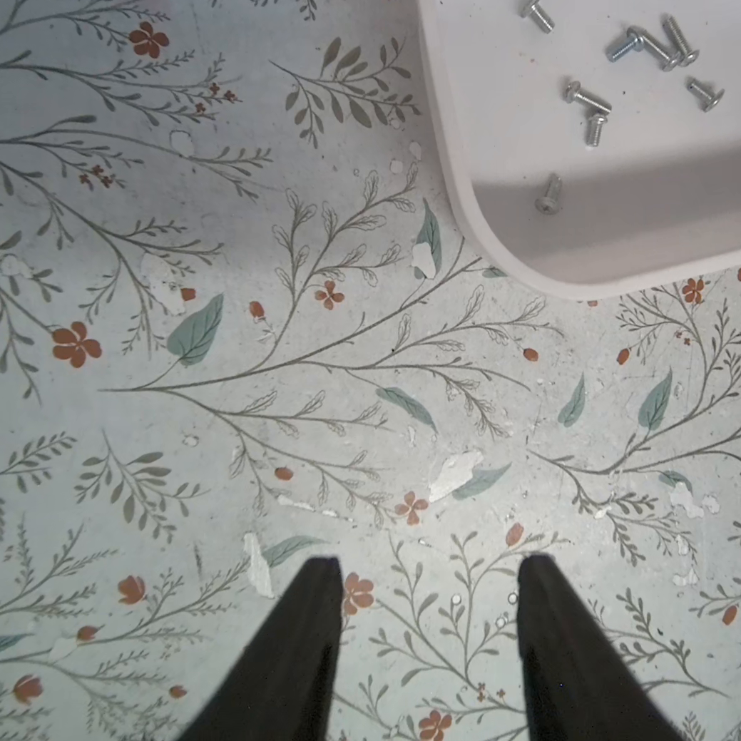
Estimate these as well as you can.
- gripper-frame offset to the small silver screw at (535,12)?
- right: 0.045 meters, then up: 0.104 meters, then forward: 0.200 meters
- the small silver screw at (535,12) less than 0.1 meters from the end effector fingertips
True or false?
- false
